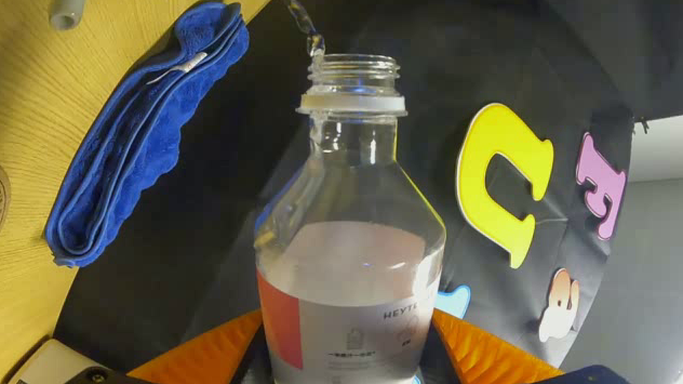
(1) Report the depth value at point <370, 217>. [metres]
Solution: 0.093
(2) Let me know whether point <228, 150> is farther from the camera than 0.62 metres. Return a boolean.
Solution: False
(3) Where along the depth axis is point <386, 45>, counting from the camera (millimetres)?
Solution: 575
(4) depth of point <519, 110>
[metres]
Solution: 0.652
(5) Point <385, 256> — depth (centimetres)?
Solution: 8.9
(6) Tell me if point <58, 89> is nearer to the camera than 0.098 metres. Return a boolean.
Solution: False
